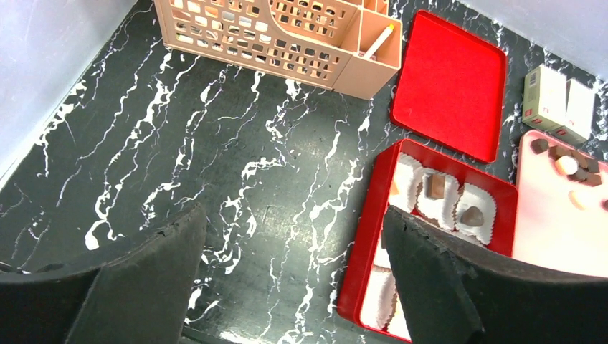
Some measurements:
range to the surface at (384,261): 42.2 cm
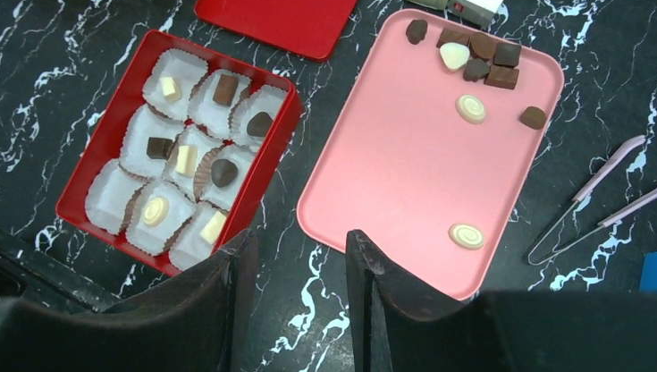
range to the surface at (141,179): 48.3 cm
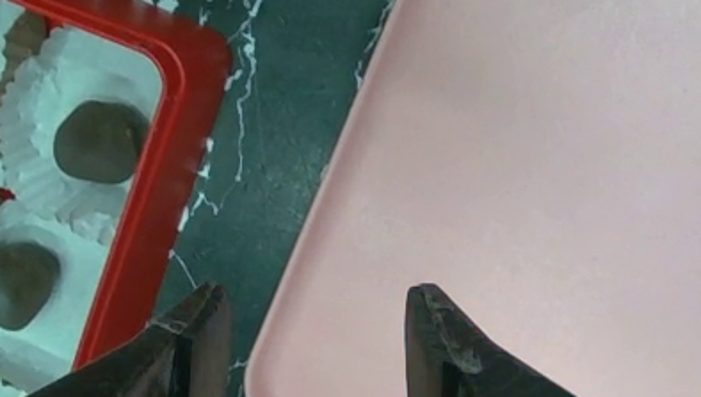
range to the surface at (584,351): 30.2 cm
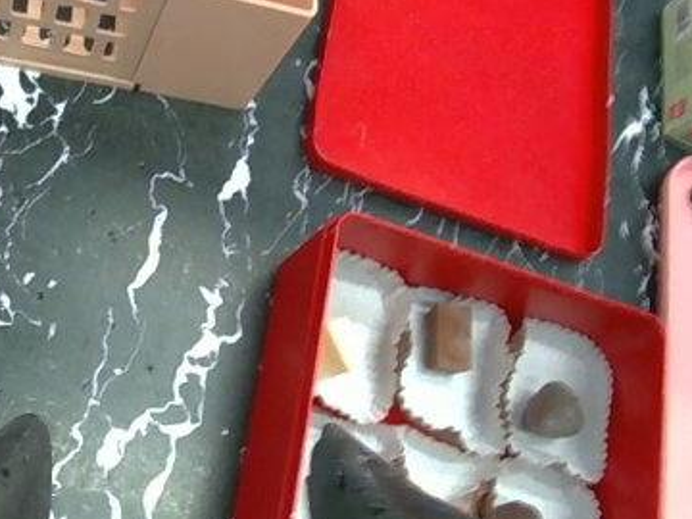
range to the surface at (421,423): 43.9 cm
